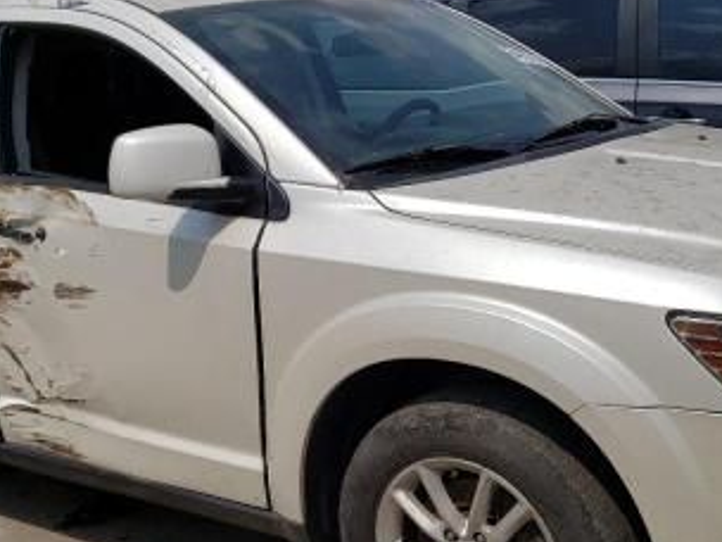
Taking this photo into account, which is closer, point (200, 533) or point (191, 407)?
point (191, 407)

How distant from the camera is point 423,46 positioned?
12.6 feet

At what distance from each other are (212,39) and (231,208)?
1.77ft

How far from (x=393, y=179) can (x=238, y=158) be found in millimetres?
418

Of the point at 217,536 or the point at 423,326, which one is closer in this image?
the point at 423,326

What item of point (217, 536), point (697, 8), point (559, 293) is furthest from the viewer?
point (697, 8)

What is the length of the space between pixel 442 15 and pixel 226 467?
1.82 m

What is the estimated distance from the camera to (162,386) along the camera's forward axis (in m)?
3.29

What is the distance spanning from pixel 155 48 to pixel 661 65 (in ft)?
11.4

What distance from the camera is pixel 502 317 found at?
2.63 m

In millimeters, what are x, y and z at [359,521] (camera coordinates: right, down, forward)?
(-3, 615, 2961)

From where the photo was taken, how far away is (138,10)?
11.4 feet

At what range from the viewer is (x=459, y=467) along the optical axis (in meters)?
2.79

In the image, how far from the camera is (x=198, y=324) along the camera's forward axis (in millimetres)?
3168

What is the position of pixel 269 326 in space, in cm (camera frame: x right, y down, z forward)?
(-23, 14, 303)

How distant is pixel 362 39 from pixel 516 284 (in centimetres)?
134

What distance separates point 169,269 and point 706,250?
4.51 feet

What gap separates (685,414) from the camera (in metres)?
2.44

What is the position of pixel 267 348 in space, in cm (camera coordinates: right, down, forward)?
(-23, 19, 305)

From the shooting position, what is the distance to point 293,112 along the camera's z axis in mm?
3193

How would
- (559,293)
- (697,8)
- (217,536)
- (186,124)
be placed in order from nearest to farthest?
(559,293)
(186,124)
(217,536)
(697,8)

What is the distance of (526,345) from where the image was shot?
102 inches

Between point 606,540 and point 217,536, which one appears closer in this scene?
point 606,540
